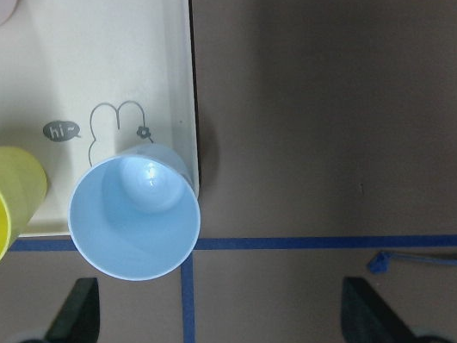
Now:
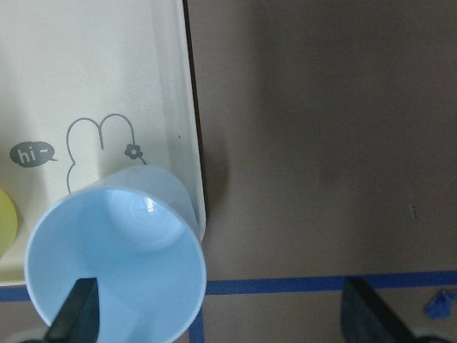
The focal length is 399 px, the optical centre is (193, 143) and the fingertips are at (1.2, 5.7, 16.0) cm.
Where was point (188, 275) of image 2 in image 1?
[184, 227]
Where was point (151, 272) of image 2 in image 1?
[154, 227]
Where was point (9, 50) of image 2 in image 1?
[47, 45]
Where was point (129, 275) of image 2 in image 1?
[138, 228]
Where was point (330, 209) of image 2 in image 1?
[300, 184]
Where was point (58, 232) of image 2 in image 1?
[87, 191]
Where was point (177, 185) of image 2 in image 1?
[179, 160]
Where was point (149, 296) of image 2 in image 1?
[153, 244]
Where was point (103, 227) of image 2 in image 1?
[118, 192]
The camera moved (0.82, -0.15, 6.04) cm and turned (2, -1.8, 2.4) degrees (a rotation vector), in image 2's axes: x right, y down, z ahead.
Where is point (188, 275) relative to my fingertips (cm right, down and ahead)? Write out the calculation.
Match in image 1: (184, 227)
Lens distortion: small
Corrected for the turn = (184, 227) rotated by (-2, 1.8, -2.4) degrees = (200, 242)
Parallax in y = 242 − 275 = -33 px
Pixels from centre = 242 − 143 = 99 px
Depth = (focal length × move down − pixels from centre × move ahead) / parallax = (399 × (-0.15) − 99 × 6.04) / (-33) = (-59.85 − 597.96) / (-33) = -657.81 / (-33) = 19.9 cm
Right of the camera = (x − centre x) × depth / focal length = (188 − 193) × 19.9 / 399 = -0.2 cm
Down from the camera = (y − centre y) × depth / focal length = (275 − 143) × 19.9 / 399 = 6.6 cm
From the fingertips = (right, down, depth) − fingertips = (-0.2, 6.6, 19.9) − (1.2, 5.7, 16.0) = (-1.4, 0.9, 3.9) cm
Between the fingers? no
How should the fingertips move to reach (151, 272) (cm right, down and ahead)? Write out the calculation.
Match in image 1: (154, 227)
Lens distortion: small
Corrected for the turn = (154, 227) rotated by (-2, 1.8, -2.4) degrees = (170, 243)
Parallax in y = 243 − 272 = -29 px
Pixels from centre = 243 − 143 = 100 px
Depth = (focal length × move down − pixels from centre × move ahead) / parallax = (399 × (-0.15) − 100 × 6.04) / (-29) = (-59.85 − 604) / (-29) = -663.85 / (-29) = 22.9 cm
Right of the camera = (x − centre x) × depth / focal length = (151 − 193) × 22.9 / 399 = -2.4 cm
Down from the camera = (y − centre y) × depth / focal length = (272 − 143) × 22.9 / 399 = 7.4 cm
From the fingertips = (right, down, depth) − fingertips = (-2.4, 7.4, 22.9) − (1.2, 5.7, 16.0) = (-3.6, 1.7, 6.9) cm
Between the fingers? no
